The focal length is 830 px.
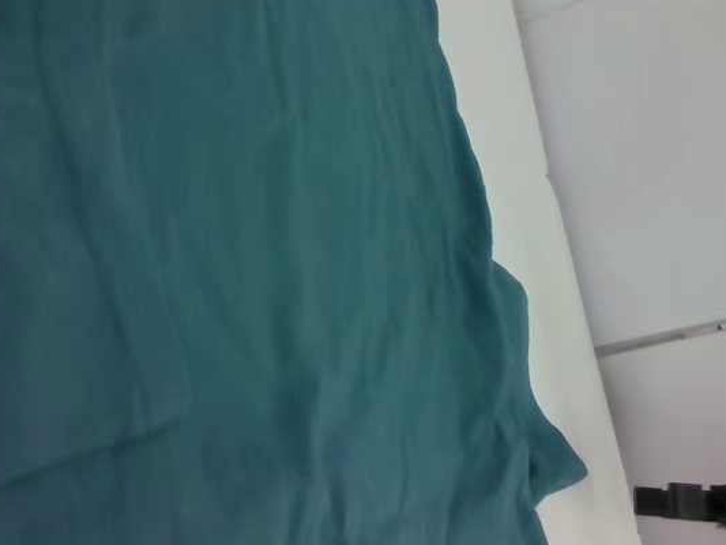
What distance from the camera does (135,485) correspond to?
0.223 meters

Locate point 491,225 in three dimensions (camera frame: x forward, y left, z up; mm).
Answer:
(558, -86, 32)

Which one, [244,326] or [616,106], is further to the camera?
[616,106]

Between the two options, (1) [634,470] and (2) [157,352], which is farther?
(1) [634,470]

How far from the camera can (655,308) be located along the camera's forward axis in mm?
821

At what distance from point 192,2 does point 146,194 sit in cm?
9.7

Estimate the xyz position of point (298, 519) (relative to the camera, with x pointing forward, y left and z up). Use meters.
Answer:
(0.286, 0.022, -0.084)

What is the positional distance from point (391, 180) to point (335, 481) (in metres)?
0.192

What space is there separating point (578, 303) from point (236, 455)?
0.623 metres

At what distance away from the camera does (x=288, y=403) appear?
299 mm

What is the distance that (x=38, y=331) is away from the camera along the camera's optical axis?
20.8 cm

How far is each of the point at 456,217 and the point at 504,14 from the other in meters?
0.443

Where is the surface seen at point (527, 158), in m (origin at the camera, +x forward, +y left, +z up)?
(0.803, -0.160, 0.111)

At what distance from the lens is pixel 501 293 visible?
1.828ft

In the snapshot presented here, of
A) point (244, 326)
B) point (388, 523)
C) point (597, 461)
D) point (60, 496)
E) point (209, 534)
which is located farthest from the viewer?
point (597, 461)

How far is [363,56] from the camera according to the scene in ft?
1.531

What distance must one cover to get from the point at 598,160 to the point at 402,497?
603 millimetres

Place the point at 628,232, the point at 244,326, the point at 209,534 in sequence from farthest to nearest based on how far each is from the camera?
1. the point at 628,232
2. the point at 244,326
3. the point at 209,534

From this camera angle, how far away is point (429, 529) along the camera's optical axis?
1.237 feet

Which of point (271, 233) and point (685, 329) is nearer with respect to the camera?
point (271, 233)

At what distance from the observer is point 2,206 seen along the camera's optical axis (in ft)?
0.684

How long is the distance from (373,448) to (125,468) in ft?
0.480

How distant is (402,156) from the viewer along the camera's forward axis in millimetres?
480
